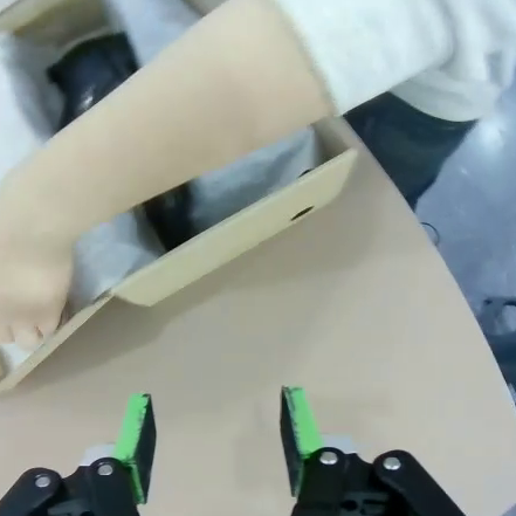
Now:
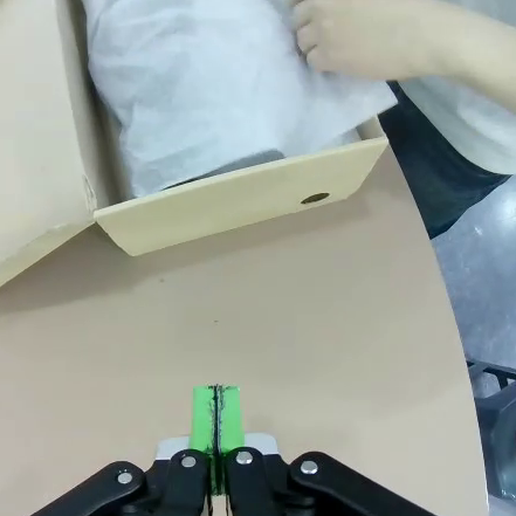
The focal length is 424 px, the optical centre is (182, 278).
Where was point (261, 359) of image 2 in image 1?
[289, 368]
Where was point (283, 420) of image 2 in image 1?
[322, 416]
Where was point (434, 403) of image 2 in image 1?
[454, 365]
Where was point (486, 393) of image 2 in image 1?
[511, 326]
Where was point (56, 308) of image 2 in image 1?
[94, 368]
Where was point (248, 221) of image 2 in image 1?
[247, 248]
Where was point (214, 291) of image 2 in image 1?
[232, 319]
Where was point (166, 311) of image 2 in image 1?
[194, 347]
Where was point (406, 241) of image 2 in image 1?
[394, 225]
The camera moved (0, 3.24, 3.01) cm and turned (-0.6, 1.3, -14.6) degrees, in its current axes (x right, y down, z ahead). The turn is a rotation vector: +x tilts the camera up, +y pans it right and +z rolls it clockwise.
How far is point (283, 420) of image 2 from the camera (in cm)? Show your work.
In image 1: (322, 416)
Lens distortion: too large to triangulate
Depth by eye: about 34.9 cm
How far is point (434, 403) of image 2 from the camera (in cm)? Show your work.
In image 1: (454, 365)
Lens distortion: too large to triangulate
Depth by eye: about 33.6 cm
